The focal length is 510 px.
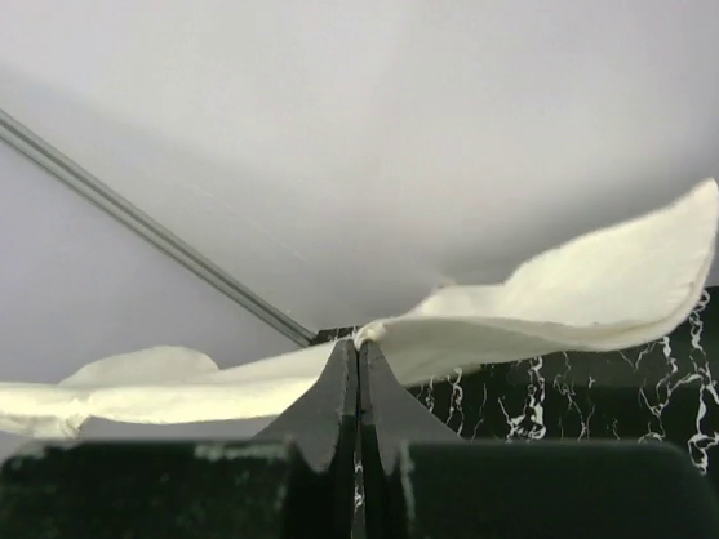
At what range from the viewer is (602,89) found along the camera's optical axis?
1.512 feet

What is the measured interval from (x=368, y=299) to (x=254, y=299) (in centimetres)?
25.6

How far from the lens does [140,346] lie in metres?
0.878

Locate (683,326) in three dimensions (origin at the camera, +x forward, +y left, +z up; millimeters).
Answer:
(640, -418, -74)

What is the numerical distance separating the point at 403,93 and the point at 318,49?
0.313 ft

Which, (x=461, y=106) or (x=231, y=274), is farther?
(x=231, y=274)

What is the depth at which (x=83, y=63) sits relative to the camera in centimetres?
61.3

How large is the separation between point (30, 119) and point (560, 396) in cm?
85.8

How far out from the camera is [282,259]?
2.944ft

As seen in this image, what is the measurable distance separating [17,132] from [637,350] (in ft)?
3.085

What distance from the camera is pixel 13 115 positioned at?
74.3 cm

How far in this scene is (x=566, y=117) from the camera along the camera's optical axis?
1.628 feet

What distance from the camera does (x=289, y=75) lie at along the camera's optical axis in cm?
54.4

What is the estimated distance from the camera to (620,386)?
647 millimetres

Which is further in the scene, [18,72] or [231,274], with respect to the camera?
[231,274]

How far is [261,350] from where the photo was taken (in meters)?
1.063

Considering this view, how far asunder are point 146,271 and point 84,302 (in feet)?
0.391

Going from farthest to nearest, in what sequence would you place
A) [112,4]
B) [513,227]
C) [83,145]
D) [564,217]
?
[83,145], [513,227], [564,217], [112,4]

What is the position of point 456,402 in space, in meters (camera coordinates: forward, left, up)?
(0.792, -0.153, -0.211)

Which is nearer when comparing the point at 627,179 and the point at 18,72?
the point at 627,179

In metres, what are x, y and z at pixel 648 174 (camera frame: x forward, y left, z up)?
(0.527, -0.303, 0.100)

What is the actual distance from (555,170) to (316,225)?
35.7cm

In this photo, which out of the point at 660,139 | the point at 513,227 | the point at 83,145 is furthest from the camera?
the point at 83,145
